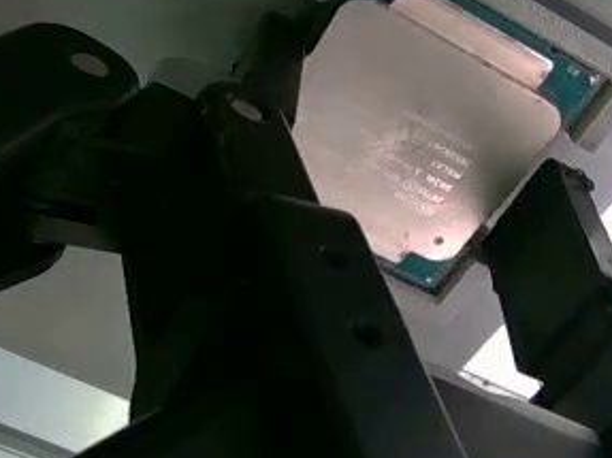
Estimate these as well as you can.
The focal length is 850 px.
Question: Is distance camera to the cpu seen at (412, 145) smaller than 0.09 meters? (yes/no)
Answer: no

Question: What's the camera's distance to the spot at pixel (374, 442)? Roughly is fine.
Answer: 0.07 meters

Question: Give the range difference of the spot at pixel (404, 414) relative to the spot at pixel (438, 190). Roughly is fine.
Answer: -0.07 meters

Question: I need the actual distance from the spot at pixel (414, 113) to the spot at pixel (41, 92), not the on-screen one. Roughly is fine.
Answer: 0.07 meters

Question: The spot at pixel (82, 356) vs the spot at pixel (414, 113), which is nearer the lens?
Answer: the spot at pixel (414, 113)

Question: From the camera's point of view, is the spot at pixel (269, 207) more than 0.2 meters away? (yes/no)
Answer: no

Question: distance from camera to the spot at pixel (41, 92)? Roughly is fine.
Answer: 0.10 meters

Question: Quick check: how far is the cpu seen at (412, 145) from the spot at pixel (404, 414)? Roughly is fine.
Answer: 0.08 meters

